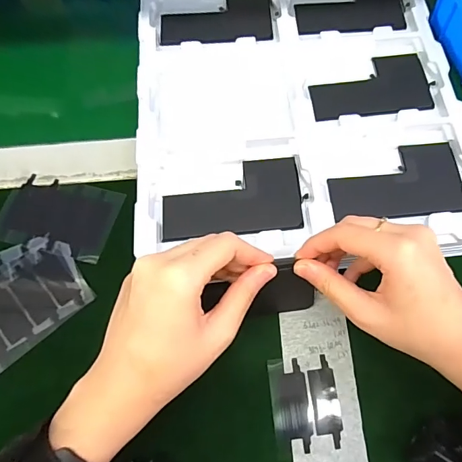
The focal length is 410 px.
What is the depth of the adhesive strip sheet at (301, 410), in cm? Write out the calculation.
Edges: (296, 358), (309, 454)
Real size ≈ 6.7 cm
Size in the image = √((309 − 296)² + (454 − 358)²) = 97 px
Distance from the camera = focal length × real size / size in the image = 410 × 6.7 / 97 = 28.3 cm
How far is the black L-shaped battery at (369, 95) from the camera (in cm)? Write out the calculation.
Edges: (309, 94), (427, 81)
Real size ≈ 10.6 cm
Size in the image = √((427 − 309)² + (94 − 81)²) = 119 px
Distance from the camera = focal length × real size / size in the image = 410 × 10.6 / 119 = 36.5 cm
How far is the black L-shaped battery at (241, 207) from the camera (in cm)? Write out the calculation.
Edges: (162, 206), (300, 192)
Real size ≈ 10.9 cm
Size in the image = √((300 − 162)² + (206 − 192)²) = 139 px
Distance from the camera = focal length × real size / size in the image = 410 × 10.9 / 139 = 32.2 cm
